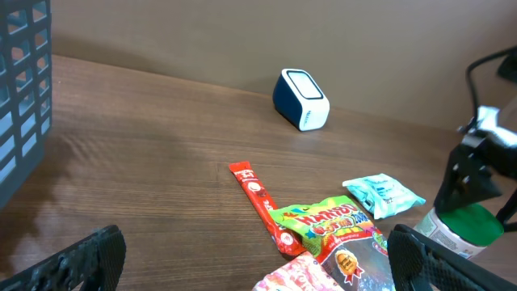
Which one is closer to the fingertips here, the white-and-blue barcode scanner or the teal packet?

the teal packet

